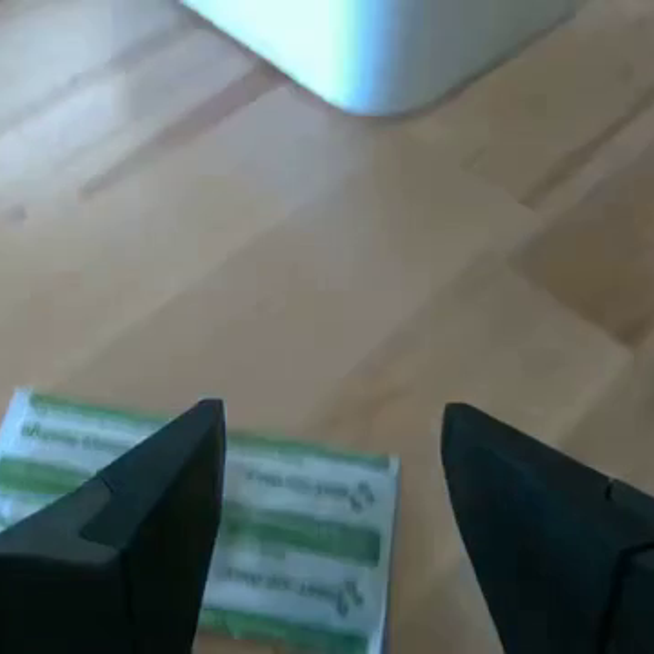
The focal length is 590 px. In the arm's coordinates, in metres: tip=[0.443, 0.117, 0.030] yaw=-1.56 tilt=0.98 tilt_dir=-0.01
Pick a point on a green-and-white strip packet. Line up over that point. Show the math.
Green-and-white strip packet: at (298, 573)
Where the gripper would land: (334, 475)
Error right in the image ~ -0.008 m
Error up in the image ~ -0.019 m
Image right, in the arm's axes = (cos(yaw), sin(yaw)) = (cos(-1.56), sin(-1.56)) = (0.011, -1.000)
Image up, in the arm's axes = (-sin(yaw), cos(yaw)) = (1.000, 0.011)
Move = error right * image right + error up * image up = -0.008 * (0.011, -1.000) + (-0.019) * (1.000, 0.011) = (-0.019, 0.008) m
New position = tip + move = (0.443, 0.117) + (-0.019, 0.008) = (0.424, 0.125) m
Length of the move = sqrt((-0.019)**2 + 0.008**2) = 0.021 m
Already lined up (within 0.02 m)? 0.021 >= 0.02, so no
